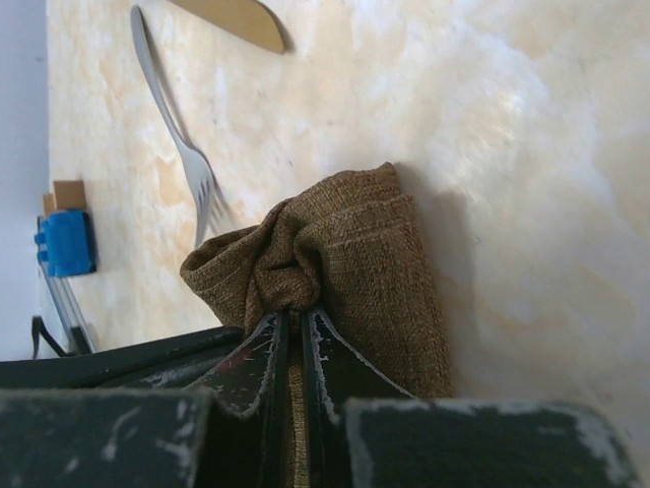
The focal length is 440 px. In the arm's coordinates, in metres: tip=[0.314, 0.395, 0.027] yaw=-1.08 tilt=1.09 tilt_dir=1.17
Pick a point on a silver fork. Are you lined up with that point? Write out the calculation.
Silver fork: at (198, 172)
Going straight down, the gripper lands at: (299, 307)
Offset right in the image ~ -0.091 m
Offset up in the image ~ 0.050 m
Image right, in the arm's axes = (cos(yaw), sin(yaw)) = (cos(-1.08), sin(-1.08)) = (0.471, -0.882)
Image up, in the arm's axes = (-sin(yaw), cos(yaw)) = (0.882, 0.471)
Move = offset right * image right + offset up * image up = -0.091 * (0.471, -0.882) + 0.050 * (0.882, 0.471) = (0.001, 0.104) m
Goal = tip + move = (0.314, 0.395) + (0.001, 0.104) = (0.315, 0.499) m
Length of the move = sqrt(0.001**2 + 0.104**2) = 0.104 m
Lined up (within 0.02 m)? 0.104 >= 0.02, so no
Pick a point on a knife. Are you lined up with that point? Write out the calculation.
Knife: at (237, 20)
Going straight down, the gripper lands at: (299, 307)
Offset right in the image ~ -0.043 m
Offset up in the image ~ 0.106 m
Image right, in the arm's axes = (cos(yaw), sin(yaw)) = (cos(-1.08), sin(-1.08)) = (0.471, -0.882)
Image up, in the arm's axes = (-sin(yaw), cos(yaw)) = (0.882, 0.471)
Move = offset right * image right + offset up * image up = -0.043 * (0.471, -0.882) + 0.106 * (0.882, 0.471) = (0.073, 0.088) m
Goal = tip + move = (0.314, 0.395) + (0.073, 0.088) = (0.387, 0.483) m
Length of the move = sqrt(0.073**2 + 0.088**2) = 0.114 m
Lined up (within 0.02 m)? 0.114 >= 0.02, so no
